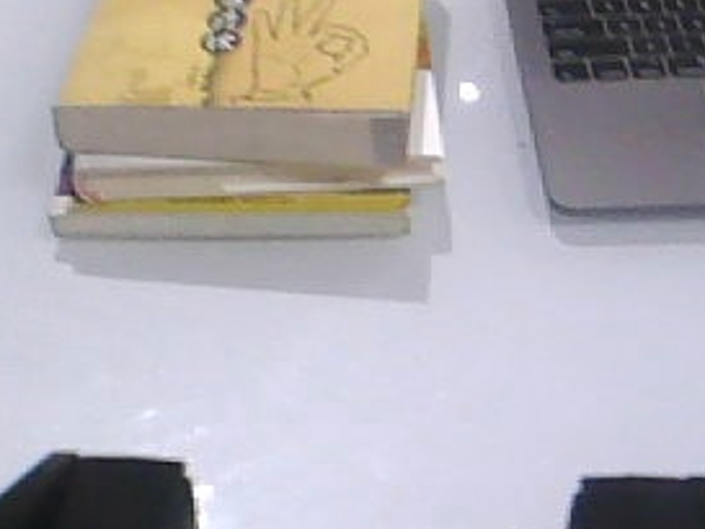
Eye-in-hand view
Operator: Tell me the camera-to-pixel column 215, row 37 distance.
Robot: 54.3 cm
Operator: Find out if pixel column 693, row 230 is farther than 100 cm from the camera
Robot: no
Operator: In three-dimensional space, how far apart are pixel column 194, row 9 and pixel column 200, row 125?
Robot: 7.2 cm
